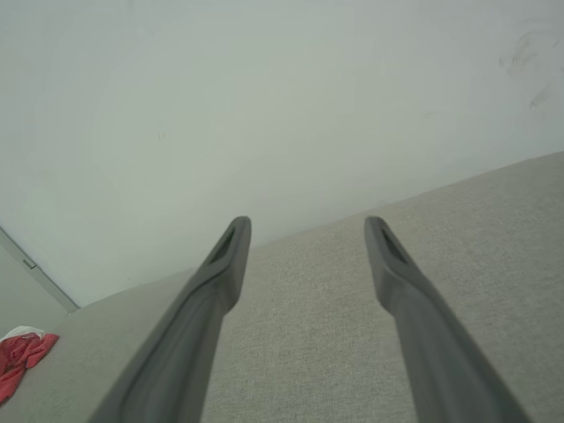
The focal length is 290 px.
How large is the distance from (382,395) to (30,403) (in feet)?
1.62

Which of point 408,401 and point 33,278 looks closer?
point 408,401

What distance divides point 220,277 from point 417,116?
59.1cm

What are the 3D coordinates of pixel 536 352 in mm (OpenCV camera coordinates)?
(179, 100, 183)

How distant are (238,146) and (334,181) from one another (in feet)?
0.75

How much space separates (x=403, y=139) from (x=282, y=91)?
26.8 centimetres

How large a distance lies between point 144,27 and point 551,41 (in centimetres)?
76.6

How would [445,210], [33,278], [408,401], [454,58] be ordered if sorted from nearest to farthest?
[408,401] < [445,210] < [454,58] < [33,278]

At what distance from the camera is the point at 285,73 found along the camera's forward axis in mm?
562

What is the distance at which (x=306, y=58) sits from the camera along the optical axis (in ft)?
1.78

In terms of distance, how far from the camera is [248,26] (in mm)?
536

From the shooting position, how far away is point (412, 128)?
1.856ft

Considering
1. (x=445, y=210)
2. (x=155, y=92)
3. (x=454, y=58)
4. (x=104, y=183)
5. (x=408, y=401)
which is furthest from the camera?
(x=104, y=183)

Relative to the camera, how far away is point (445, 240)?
316 mm

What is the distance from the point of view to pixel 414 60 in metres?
0.51

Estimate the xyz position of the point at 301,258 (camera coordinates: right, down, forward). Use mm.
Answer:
(29, 68, 418)

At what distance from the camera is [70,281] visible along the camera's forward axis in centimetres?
95.3

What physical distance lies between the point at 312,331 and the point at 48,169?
2.699 feet

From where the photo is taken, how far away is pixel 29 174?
78.1 cm

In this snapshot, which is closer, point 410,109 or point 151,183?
point 410,109

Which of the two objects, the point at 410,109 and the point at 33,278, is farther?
the point at 33,278

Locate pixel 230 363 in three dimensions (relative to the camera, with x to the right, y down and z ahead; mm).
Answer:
(-53, 159, 302)

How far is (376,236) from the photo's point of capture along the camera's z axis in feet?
0.30
